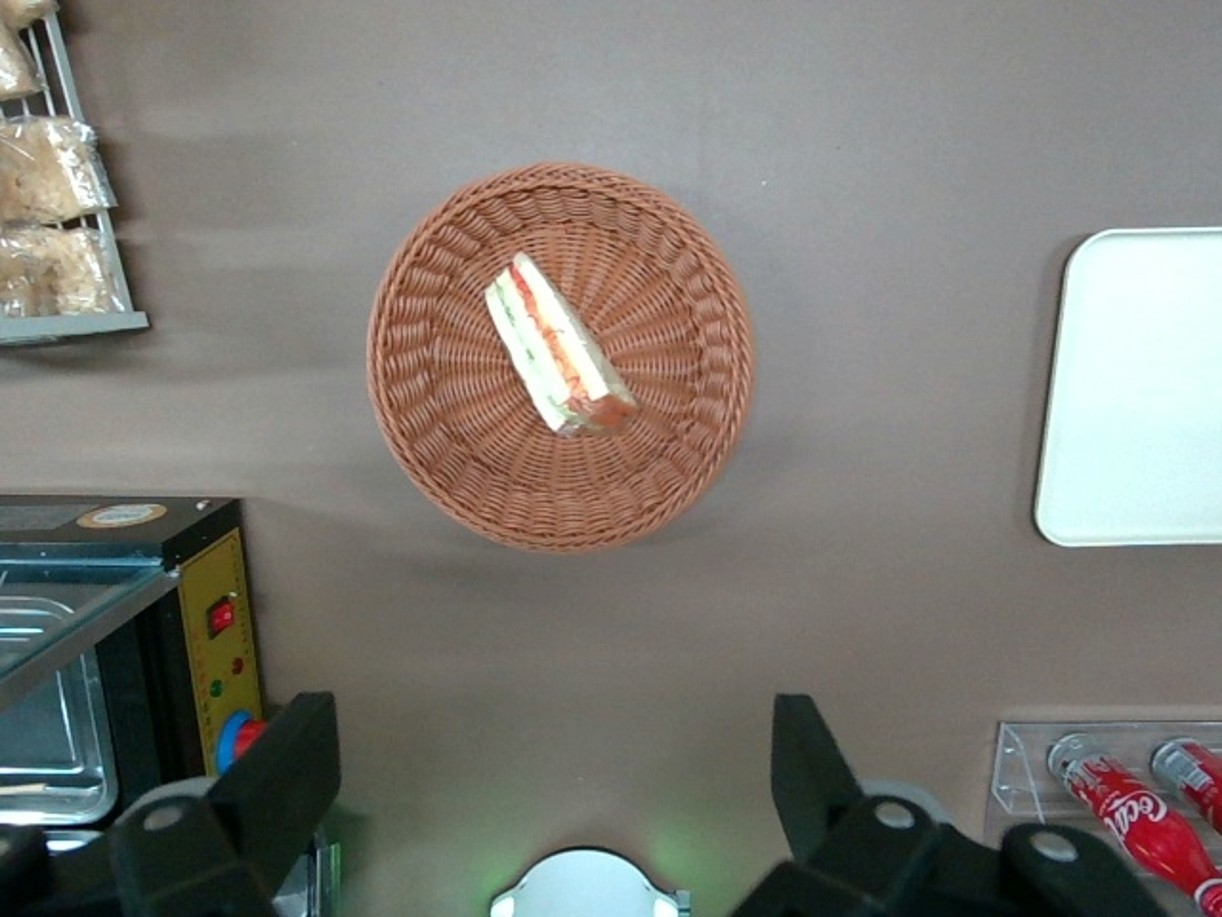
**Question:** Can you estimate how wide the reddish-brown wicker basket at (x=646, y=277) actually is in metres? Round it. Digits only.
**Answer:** 0.29

